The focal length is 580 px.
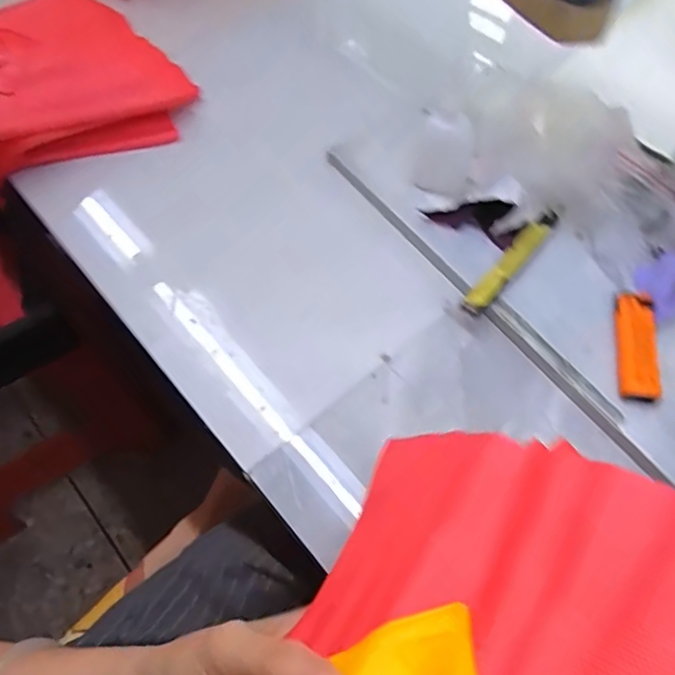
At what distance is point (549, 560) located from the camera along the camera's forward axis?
22.2cm

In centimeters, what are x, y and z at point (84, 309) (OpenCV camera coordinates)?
(-48.7, -5.5, 111.8)

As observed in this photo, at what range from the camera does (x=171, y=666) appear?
0.823ft

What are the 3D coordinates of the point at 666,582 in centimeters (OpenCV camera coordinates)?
(11.4, 8.5, 20.2)

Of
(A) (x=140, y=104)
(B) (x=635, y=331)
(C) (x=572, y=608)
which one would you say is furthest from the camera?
(A) (x=140, y=104)

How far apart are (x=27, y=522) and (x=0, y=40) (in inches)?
36.81

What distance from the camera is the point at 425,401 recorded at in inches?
15.68

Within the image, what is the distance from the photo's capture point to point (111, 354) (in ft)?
3.947

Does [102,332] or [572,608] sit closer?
[572,608]

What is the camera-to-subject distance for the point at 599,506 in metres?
0.224

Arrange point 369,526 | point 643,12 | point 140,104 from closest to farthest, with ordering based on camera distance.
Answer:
1. point 369,526
2. point 140,104
3. point 643,12

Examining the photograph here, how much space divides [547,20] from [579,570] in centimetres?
29.1

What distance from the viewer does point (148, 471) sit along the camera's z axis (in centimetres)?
112.9

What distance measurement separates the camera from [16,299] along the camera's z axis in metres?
0.805

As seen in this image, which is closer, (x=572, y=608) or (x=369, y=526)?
(x=572, y=608)

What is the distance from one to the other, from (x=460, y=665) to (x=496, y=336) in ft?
0.800

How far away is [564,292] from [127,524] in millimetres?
985

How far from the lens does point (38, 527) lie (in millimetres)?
1129

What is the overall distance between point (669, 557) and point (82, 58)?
542 mm

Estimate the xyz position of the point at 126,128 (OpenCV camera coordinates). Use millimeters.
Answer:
(-187, -185, 515)

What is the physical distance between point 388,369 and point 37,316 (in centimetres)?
43.0

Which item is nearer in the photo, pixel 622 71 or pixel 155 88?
pixel 155 88

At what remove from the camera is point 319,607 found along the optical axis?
0.879 feet
